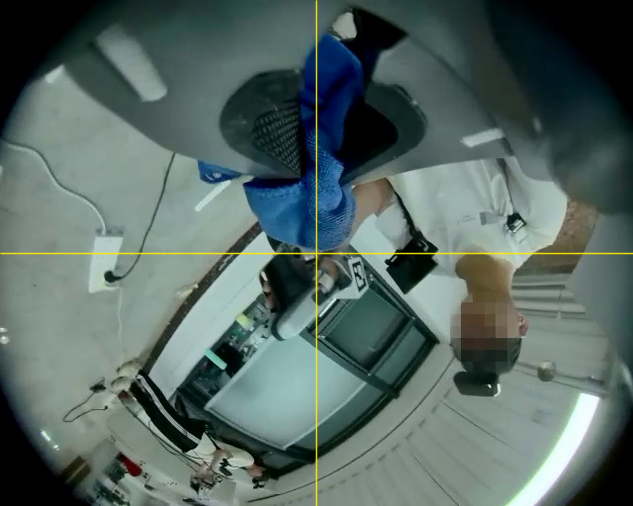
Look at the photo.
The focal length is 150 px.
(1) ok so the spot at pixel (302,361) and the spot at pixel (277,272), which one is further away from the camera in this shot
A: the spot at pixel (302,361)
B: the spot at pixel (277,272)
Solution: A
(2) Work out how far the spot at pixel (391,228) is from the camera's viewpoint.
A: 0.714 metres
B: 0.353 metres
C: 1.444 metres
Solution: B
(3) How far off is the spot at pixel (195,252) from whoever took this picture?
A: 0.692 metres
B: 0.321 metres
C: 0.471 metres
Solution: A
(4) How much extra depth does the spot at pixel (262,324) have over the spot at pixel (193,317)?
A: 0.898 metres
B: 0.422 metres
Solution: B
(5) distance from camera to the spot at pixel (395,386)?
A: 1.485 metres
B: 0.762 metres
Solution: A
